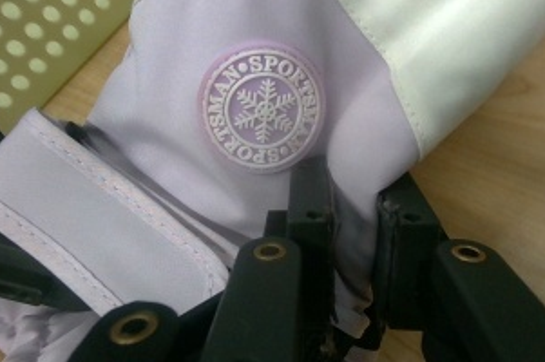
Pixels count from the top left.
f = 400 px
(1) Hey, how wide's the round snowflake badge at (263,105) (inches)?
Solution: 1.0 inches
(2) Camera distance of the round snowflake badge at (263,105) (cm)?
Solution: 8.7 centimetres
